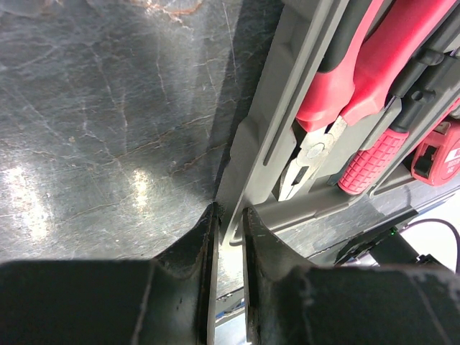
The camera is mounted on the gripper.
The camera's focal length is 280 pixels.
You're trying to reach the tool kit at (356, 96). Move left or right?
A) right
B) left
A) right
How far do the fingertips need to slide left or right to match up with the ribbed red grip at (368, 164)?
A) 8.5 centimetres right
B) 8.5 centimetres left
A) 8.5 centimetres right
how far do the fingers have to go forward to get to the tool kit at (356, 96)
1.3 centimetres
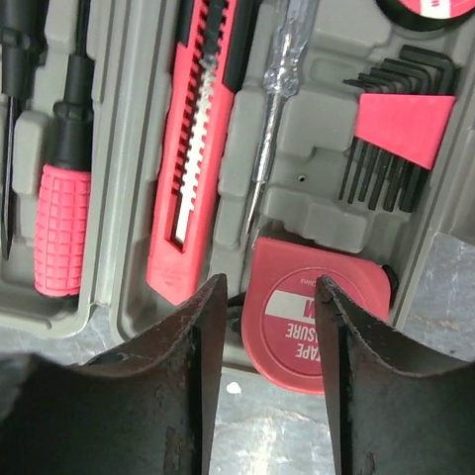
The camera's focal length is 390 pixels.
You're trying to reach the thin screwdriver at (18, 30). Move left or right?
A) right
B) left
B) left
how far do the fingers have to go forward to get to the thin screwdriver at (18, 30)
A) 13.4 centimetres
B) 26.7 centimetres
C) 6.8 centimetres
C) 6.8 centimetres
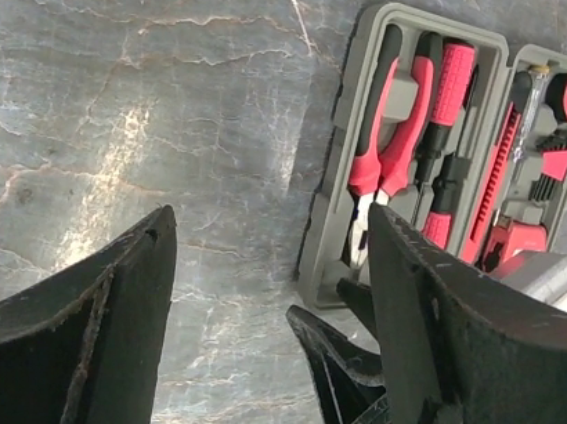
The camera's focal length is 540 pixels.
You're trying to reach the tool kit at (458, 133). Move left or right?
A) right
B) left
A) right
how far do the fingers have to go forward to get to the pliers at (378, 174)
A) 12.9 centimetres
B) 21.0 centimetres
A) 12.9 centimetres
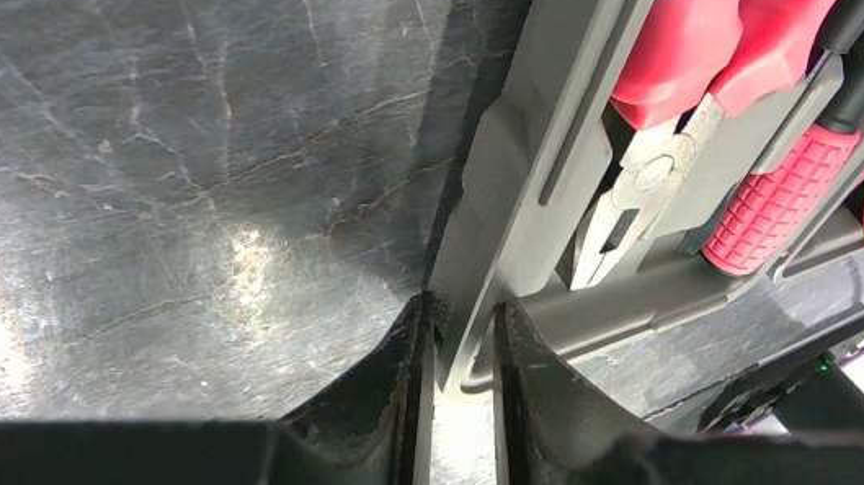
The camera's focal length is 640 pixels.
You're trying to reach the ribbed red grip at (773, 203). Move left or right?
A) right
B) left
A) right
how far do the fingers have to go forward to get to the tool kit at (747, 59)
1.3 centimetres
